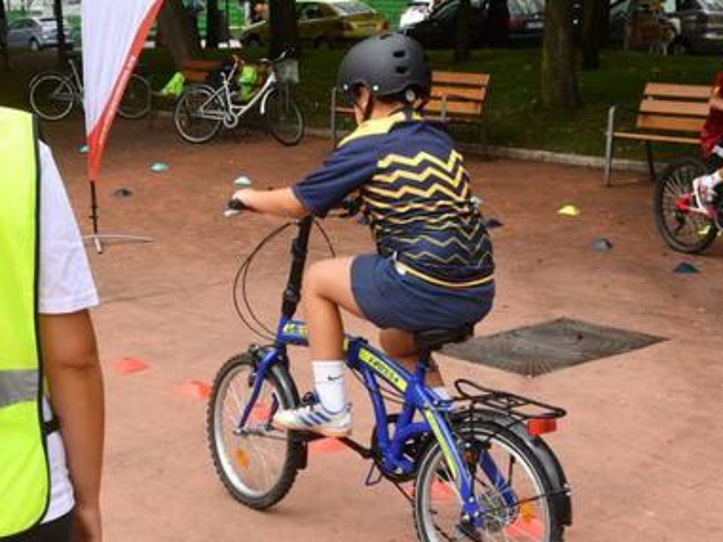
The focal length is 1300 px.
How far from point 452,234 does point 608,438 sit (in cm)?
207

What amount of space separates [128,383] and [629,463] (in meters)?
2.54

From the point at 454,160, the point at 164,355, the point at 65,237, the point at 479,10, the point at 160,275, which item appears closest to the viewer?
the point at 65,237

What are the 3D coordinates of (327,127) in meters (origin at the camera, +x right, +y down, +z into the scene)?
(-0.42, -1.76, 16.11)

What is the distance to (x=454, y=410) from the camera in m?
4.16

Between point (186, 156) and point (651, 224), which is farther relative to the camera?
point (186, 156)

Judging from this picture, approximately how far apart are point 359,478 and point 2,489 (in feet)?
11.3

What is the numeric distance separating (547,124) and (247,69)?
3596 millimetres

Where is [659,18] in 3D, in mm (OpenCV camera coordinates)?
(6378, -5425, 28273)

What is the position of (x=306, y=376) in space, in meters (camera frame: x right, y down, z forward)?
(-0.28, 0.54, 6.61)

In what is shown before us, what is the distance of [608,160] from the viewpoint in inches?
474

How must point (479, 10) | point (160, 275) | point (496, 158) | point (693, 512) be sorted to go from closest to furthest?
1. point (693, 512)
2. point (160, 275)
3. point (496, 158)
4. point (479, 10)

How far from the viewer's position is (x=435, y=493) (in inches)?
169

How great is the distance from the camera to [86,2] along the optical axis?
852 centimetres

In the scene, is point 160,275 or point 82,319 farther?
point 160,275

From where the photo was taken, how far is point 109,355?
23.0ft

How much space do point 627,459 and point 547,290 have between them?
3.03 m

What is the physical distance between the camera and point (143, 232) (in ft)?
34.3

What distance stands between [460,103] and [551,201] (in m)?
2.75

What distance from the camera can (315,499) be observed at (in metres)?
5.08

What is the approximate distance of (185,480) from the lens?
5263 mm

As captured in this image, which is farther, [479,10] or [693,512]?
[479,10]

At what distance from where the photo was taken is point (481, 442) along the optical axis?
160 inches
